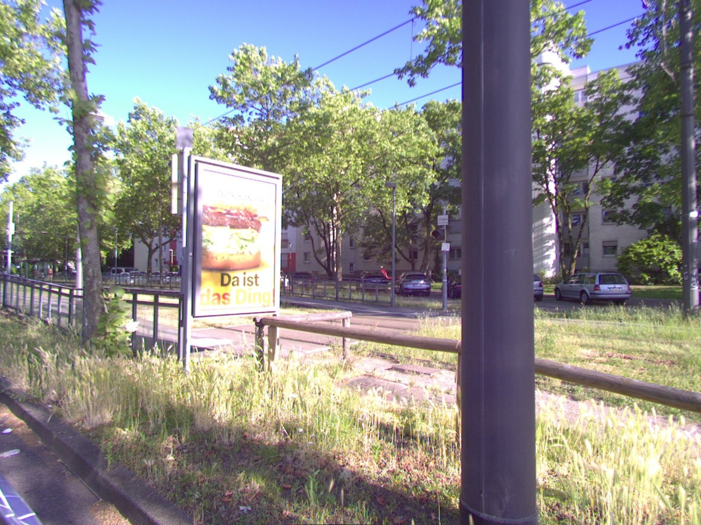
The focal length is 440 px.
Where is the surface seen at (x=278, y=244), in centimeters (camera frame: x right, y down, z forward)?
(-103, -25, 620)

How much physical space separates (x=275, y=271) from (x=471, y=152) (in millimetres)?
4405

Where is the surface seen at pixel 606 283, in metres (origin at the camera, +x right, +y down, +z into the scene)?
(11.12, 0.89, 19.39)

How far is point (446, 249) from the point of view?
47.1 metres

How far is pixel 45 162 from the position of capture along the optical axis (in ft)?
154

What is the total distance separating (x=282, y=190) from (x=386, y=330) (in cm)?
506

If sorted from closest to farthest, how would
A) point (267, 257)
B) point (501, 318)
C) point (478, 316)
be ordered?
point (267, 257)
point (501, 318)
point (478, 316)

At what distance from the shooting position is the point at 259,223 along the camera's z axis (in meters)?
6.01

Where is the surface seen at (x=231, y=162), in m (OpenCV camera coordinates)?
(-1.57, -1.27, 5.67)

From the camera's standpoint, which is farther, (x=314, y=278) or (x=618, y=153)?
(x=618, y=153)

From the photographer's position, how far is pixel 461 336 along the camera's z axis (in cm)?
864

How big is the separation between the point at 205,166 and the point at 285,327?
6.12 metres

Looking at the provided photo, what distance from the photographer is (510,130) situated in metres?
1.96

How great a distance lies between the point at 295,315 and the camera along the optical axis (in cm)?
520

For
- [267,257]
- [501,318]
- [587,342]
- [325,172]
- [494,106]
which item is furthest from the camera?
[325,172]

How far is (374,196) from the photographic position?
32.5 metres

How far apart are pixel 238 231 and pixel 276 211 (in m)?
0.72

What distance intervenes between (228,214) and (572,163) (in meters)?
28.6

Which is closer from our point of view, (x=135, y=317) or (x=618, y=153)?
(x=135, y=317)

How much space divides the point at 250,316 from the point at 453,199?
35.3 meters

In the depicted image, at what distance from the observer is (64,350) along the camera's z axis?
276 inches

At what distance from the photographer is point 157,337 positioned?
8671mm

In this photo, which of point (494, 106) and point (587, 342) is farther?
point (587, 342)
